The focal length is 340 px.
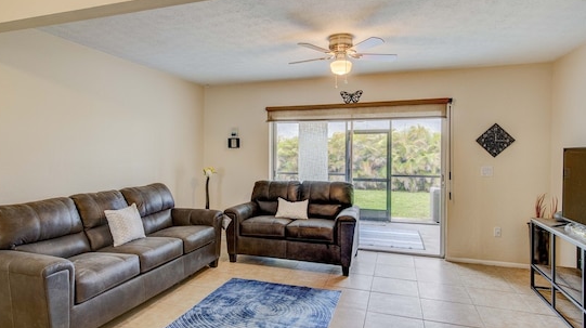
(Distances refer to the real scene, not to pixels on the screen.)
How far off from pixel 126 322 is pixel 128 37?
8.53 feet

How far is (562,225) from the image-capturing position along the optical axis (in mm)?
3335

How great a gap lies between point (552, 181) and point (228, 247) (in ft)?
13.4

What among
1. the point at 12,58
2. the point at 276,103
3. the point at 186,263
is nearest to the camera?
the point at 12,58

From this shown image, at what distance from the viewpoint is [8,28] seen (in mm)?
2232

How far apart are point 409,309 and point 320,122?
2909mm

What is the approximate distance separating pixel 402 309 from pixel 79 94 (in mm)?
3822

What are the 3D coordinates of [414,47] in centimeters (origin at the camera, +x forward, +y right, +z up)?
(365, 127, 123)

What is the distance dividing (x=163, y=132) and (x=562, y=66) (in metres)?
5.04

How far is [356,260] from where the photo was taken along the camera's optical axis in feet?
15.0

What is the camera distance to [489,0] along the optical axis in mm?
2553

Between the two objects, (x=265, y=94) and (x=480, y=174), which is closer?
(x=480, y=174)

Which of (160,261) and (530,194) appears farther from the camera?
(530,194)

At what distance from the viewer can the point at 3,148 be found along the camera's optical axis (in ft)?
9.14

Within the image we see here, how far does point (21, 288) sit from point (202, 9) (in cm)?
234

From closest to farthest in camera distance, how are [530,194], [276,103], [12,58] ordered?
1. [12,58]
2. [530,194]
3. [276,103]

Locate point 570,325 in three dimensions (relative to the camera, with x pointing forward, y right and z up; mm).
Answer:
(2891, 2237, -1305)

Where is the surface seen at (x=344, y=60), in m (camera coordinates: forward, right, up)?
(3.38, 0.50, 1.02)

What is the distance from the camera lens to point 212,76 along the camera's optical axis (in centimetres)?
497

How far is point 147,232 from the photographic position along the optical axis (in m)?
3.78

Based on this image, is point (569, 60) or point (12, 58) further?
point (569, 60)

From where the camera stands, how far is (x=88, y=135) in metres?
3.60

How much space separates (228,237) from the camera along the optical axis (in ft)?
14.4
